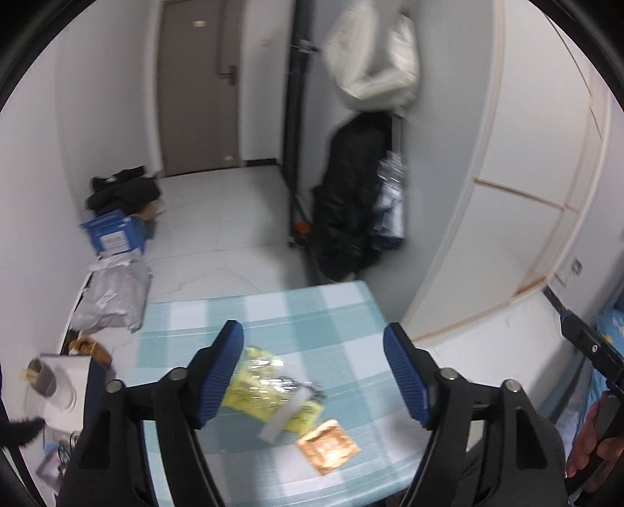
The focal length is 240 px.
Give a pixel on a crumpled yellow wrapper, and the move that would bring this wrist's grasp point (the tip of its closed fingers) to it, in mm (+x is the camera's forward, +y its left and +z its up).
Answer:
[265, 390], offset (156, 61, -131)

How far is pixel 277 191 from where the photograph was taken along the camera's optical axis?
5.840 ft

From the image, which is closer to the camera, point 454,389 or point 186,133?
point 454,389

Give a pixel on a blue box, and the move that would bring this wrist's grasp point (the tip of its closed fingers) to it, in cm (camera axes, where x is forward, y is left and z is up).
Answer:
[113,233], offset (78.4, 101.3, 19.8)

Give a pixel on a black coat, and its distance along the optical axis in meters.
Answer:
(351, 203), 0.527 meters

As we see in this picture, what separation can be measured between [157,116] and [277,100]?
1.171 metres

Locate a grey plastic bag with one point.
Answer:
(113, 296)

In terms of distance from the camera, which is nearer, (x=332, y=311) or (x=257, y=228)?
(x=332, y=311)

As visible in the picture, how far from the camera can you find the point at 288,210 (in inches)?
61.33

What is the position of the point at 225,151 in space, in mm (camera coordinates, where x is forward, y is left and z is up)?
(2085, 851, 1128)

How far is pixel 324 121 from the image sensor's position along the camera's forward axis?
0.872 meters

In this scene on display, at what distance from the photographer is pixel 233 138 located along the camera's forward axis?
2.023 meters

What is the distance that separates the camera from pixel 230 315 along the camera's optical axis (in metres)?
0.391

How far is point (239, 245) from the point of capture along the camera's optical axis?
1233mm

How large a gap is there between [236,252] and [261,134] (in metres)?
1.509

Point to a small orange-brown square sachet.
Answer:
[327, 445]

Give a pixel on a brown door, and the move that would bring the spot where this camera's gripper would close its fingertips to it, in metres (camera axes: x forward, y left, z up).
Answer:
(199, 85), offset (1.427, 1.028, 1.679)

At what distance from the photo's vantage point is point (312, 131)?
1.020 metres

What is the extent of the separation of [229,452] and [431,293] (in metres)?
0.530

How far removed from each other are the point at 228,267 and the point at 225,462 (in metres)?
0.957

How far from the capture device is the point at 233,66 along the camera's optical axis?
1.523 m

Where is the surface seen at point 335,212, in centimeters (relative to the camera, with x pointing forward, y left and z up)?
(54.2, -5.6, 12.3)

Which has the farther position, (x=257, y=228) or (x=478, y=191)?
(x=257, y=228)
